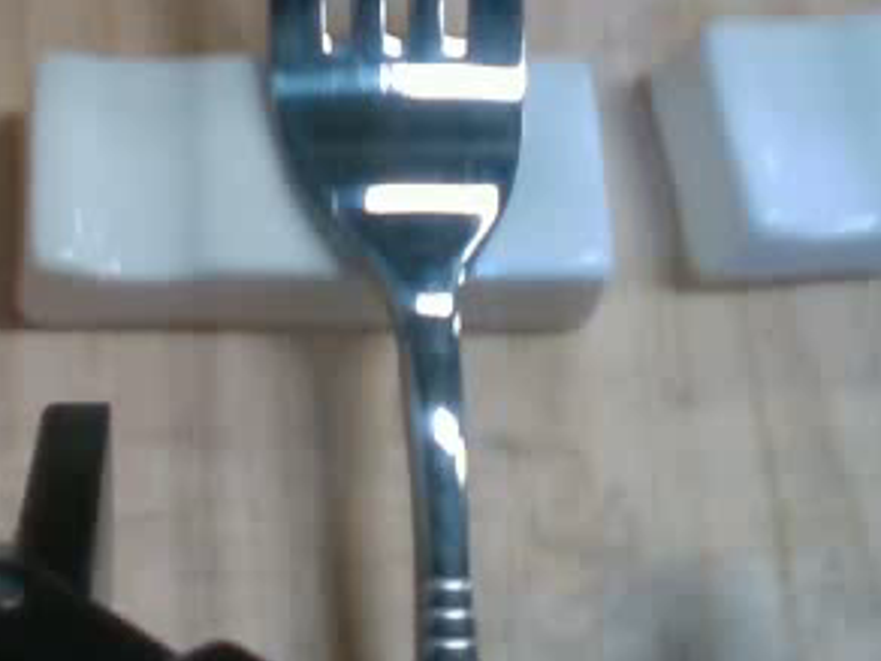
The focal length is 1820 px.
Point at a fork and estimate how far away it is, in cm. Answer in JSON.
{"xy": [399, 131], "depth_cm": 22.9}
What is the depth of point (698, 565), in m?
0.231
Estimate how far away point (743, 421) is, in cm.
24.0
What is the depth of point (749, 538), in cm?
23.3
